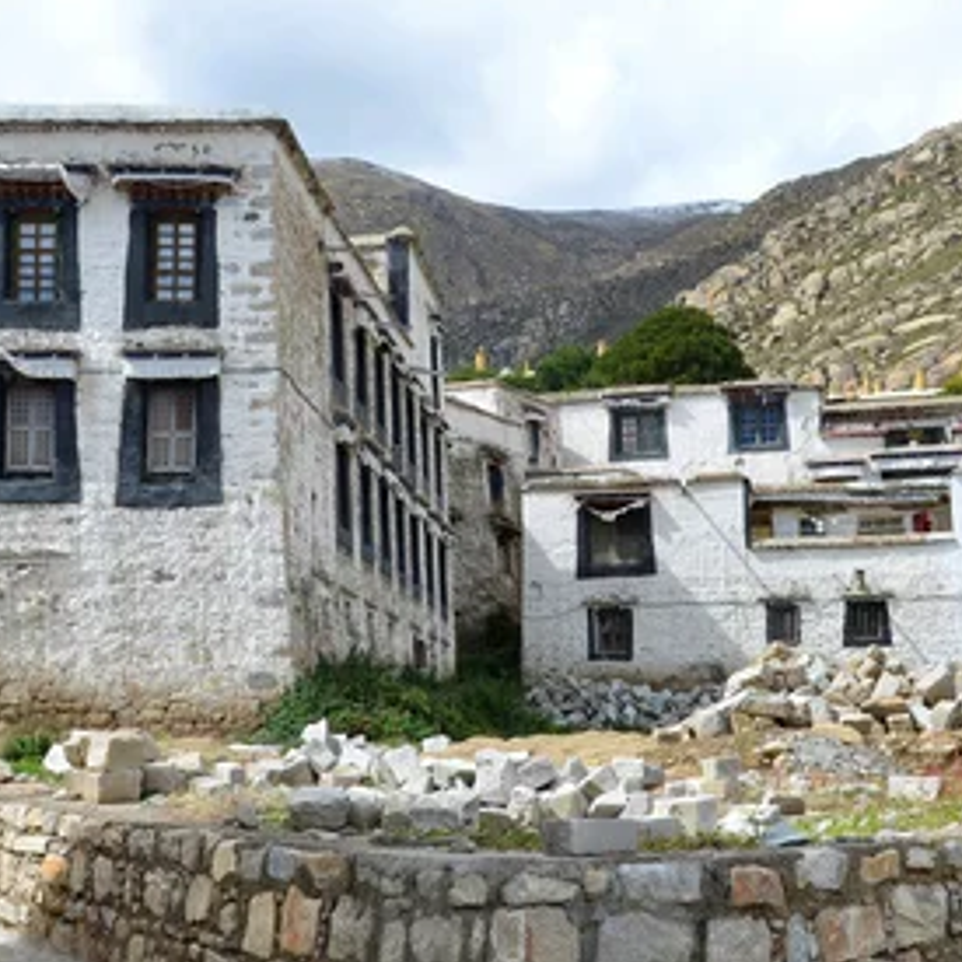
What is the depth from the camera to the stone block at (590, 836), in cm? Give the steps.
Opposite edges: (540, 836), (640, 836)
Actual size across the view ~ 37.7 cm
Size in the image = 640 - 540 = 100 px
Focal length ~ 1420 px
Depth = focal length * actual size / size in the image = 1420 * 37.7 / 100 = 535.3 cm
